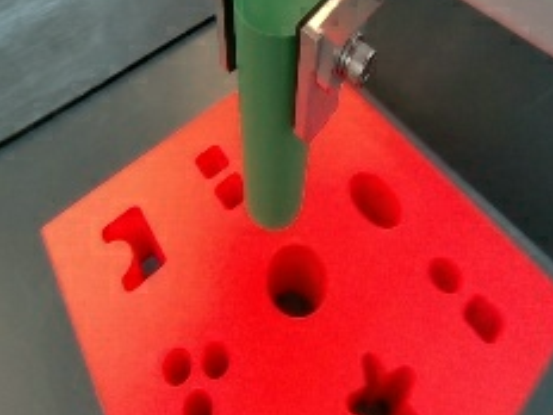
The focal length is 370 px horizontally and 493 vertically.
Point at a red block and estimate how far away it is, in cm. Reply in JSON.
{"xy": [394, 323], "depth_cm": 20.2}
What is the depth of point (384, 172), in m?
0.252
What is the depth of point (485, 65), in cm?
27.4
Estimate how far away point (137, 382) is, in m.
0.189
